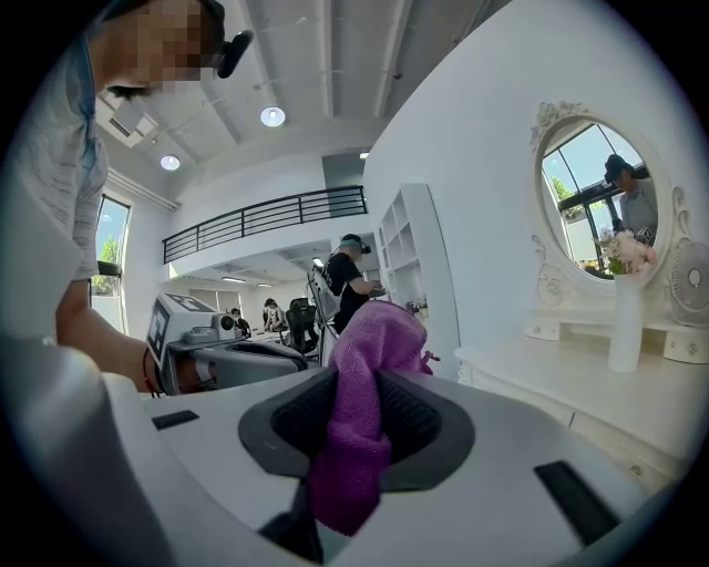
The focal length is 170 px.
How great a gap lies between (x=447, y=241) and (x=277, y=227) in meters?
3.489

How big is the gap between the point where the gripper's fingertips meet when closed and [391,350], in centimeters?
3.2

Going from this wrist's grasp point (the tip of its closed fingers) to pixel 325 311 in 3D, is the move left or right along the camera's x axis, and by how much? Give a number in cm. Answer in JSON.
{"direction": "left", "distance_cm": 22.7}

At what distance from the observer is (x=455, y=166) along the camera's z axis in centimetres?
83.6

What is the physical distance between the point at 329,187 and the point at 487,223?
3853mm

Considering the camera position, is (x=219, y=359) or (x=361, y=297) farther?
(x=361, y=297)

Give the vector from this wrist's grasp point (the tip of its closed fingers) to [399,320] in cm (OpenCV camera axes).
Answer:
(3.8, -2.7, 1.3)

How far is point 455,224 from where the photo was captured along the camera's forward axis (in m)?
1.007

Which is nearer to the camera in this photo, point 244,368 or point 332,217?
point 244,368

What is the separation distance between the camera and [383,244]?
201.1 cm

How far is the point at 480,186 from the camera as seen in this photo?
70.9cm

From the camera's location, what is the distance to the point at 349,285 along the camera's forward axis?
1233mm

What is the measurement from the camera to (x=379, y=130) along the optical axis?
11.466 feet

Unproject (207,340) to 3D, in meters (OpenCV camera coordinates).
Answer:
(-0.163, 0.061, 0.141)

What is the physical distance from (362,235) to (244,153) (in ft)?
13.574

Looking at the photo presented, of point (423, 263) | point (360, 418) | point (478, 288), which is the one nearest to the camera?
point (360, 418)

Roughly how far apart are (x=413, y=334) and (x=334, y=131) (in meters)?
5.355

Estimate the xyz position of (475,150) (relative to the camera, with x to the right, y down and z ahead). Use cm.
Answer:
(64.2, -73.2, 63.8)

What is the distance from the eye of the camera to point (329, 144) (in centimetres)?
351.1

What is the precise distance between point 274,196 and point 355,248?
340.1 cm

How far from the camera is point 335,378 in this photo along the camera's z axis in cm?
9.3

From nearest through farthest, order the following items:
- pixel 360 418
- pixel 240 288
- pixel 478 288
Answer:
pixel 360 418 < pixel 478 288 < pixel 240 288

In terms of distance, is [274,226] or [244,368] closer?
[244,368]

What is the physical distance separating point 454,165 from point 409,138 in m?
0.755

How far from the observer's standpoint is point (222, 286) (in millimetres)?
4953

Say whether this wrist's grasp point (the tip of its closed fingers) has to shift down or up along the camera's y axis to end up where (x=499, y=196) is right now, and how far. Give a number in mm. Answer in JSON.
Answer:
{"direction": "up", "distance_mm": 486}

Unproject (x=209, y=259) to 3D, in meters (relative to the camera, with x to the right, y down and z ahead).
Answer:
(-3.602, -0.620, 3.279)
